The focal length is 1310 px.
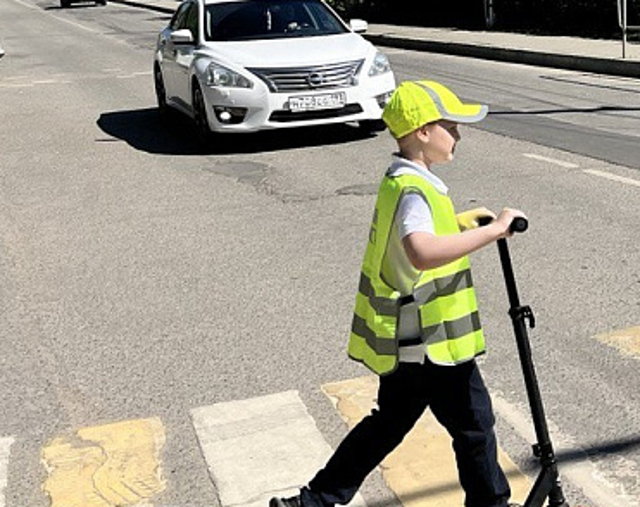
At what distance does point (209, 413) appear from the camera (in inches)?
200

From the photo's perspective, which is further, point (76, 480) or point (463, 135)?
point (463, 135)

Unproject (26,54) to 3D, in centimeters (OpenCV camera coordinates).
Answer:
(-654, -448, 2994)

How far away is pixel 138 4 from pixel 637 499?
203ft

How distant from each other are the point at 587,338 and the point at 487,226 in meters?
2.49

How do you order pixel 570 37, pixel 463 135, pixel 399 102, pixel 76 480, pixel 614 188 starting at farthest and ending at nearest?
1. pixel 570 37
2. pixel 463 135
3. pixel 614 188
4. pixel 76 480
5. pixel 399 102

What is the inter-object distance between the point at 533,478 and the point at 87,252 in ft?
15.1

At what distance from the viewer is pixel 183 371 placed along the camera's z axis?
5641 mm

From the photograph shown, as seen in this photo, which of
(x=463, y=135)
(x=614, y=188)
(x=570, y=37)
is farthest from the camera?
(x=570, y=37)

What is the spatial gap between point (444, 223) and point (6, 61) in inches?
1031

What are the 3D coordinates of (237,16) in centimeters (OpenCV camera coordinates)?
(-86, -248, 1372)

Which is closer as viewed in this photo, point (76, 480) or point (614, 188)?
point (76, 480)

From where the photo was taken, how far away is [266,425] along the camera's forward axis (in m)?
4.91

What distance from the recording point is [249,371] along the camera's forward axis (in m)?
5.56

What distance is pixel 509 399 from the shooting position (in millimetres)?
4999

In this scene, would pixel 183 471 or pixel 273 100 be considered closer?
pixel 183 471

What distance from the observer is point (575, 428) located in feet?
15.0

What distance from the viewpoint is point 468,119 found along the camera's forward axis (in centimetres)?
338

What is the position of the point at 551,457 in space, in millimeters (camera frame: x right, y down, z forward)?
(601, 531, 3412)

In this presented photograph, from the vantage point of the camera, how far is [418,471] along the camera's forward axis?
14.3 feet

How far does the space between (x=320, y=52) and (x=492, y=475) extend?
945cm

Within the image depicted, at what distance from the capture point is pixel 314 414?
4.97m

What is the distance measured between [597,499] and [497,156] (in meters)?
7.12
